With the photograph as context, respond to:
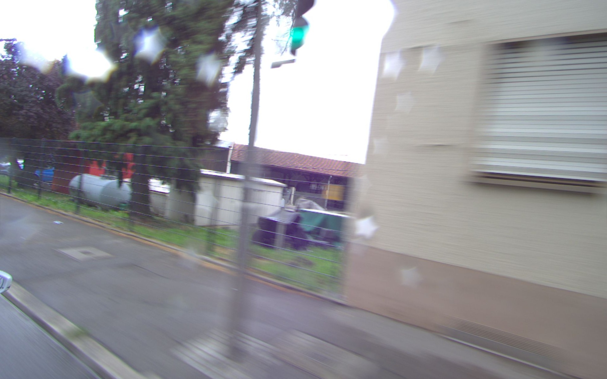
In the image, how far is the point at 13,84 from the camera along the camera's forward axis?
13273 mm

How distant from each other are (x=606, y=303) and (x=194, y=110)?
262 inches

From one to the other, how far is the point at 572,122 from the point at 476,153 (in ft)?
2.76

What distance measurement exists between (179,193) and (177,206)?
160 cm

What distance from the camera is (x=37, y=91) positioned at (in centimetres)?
1325

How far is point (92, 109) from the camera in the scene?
9457mm

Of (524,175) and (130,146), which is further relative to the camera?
(130,146)

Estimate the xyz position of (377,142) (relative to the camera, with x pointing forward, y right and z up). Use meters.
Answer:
(3.94, 0.91, 0.68)

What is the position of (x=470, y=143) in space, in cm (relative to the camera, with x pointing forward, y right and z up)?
(341, 181, 57)

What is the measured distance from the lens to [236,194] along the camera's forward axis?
13.1 metres

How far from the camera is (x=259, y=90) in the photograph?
2.50 metres

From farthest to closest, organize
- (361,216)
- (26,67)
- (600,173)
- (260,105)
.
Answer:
(26,67)
(361,216)
(600,173)
(260,105)

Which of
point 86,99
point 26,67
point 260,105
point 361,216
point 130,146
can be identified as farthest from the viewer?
point 26,67

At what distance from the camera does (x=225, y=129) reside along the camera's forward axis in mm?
7925

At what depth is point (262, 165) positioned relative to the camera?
2608 mm

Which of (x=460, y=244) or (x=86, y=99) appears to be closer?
(x=460, y=244)

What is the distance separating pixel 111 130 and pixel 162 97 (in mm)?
1512

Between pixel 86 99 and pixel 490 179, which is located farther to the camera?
pixel 86 99

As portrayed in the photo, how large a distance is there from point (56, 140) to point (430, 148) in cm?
1598

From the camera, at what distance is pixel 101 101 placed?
8.81 m

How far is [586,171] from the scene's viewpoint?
2.89 m

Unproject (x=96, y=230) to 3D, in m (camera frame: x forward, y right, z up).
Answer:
(6.80, -4.54, -0.68)

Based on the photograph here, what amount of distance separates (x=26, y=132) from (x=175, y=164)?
12.0 meters
